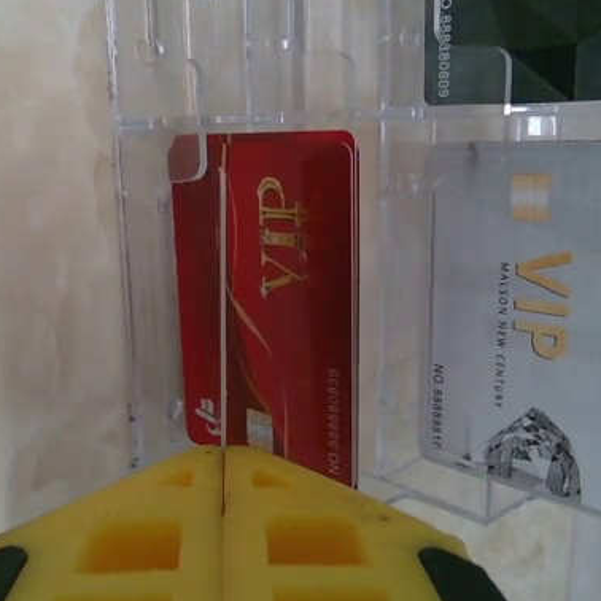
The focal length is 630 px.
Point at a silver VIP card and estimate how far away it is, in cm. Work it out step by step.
Location: (544, 376)
Opposite edges: (544, 492), (556, 142)
Span in pixels = √((556 − 544)² + (492 − 142)²) = 350 px
True span ≈ 8.8 cm
Depth = focal length × true span / span in pixels = 630 × 8.8 / 350 = 15.8 cm
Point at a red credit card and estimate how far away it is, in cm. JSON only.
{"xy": [272, 205], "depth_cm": 14.6}
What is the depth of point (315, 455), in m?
0.15
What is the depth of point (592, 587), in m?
0.40
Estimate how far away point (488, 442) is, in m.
0.16
